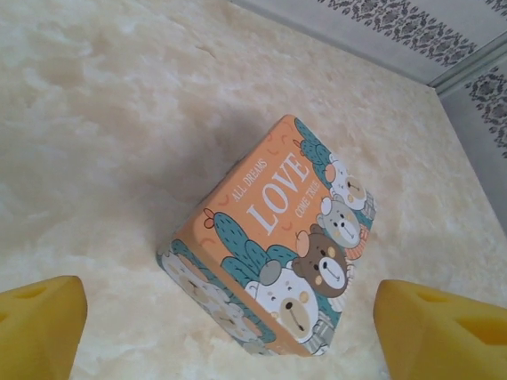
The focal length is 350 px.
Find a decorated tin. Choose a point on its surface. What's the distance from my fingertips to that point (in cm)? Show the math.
Where the fingertips would meet: at (230, 297), depth ≈ 9.4 cm
Decorated tin: at (273, 238), depth ≈ 25.7 cm
Forward = object depth - fingertip depth = 25.7 - 9.4 = 16.3 cm
Right of the fingertips ≈ 3.3 cm
Down from the fingertips ≈ 1.6 cm
Straight-line distance = √(forward² + right² + down²) = √(16.3² + 3.3² + 1.6²) = 16.7 cm
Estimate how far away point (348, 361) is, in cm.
33.1
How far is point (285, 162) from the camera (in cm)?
29.9
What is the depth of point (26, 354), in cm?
6.8
